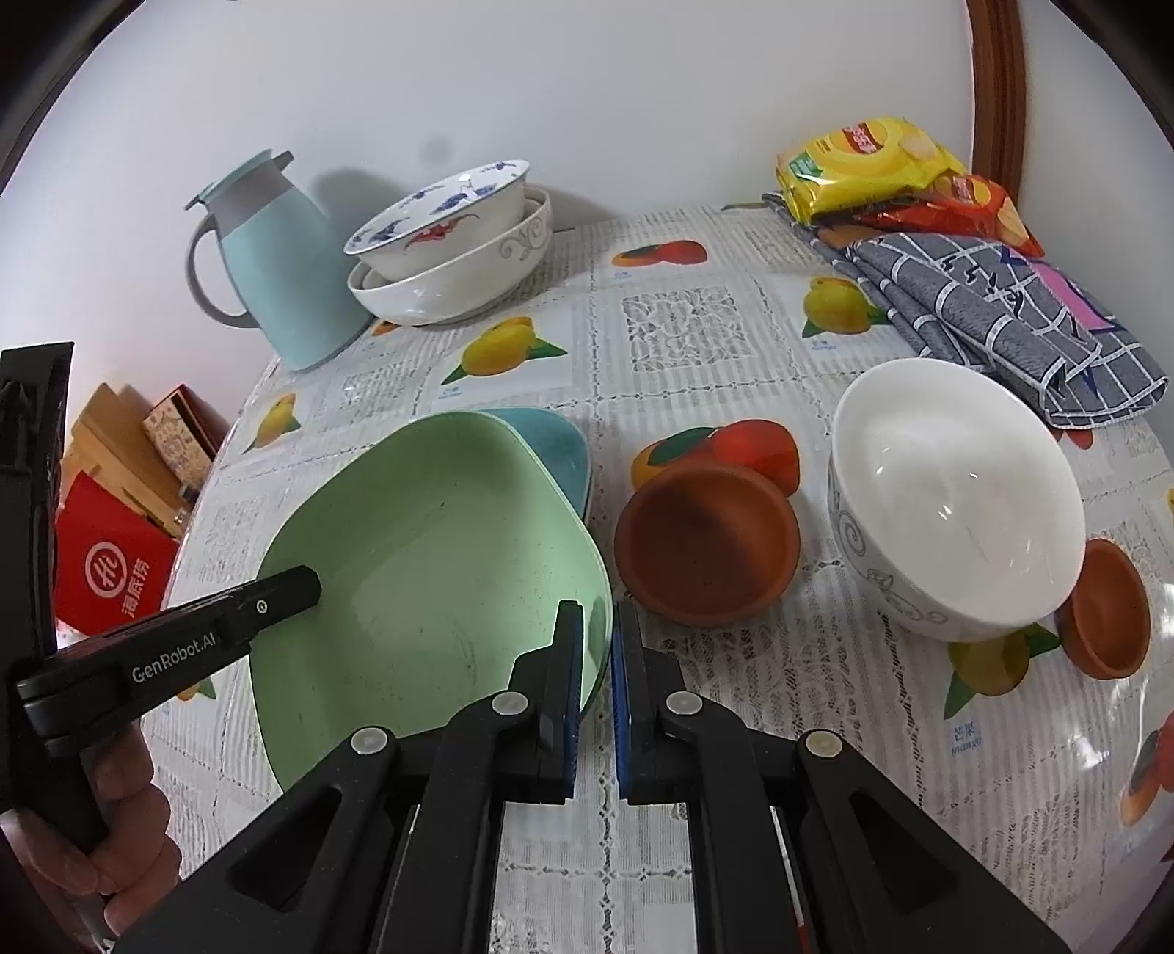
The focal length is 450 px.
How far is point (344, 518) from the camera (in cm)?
17.6
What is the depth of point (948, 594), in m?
0.152
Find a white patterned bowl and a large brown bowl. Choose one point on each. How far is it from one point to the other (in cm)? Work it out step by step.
White patterned bowl: at (954, 505), depth ≈ 17.1 cm
Large brown bowl: at (708, 543), depth ≈ 18.4 cm
Gap in the image plane ≈ 12.9 cm
Depth gap = 18.4 − 17.1 = 1.3 cm
Straight-line distance = √(gap in the image plane² + depth gap²) = √(12.9² + 1.3²) = 13.0 cm
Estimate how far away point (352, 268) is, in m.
0.376
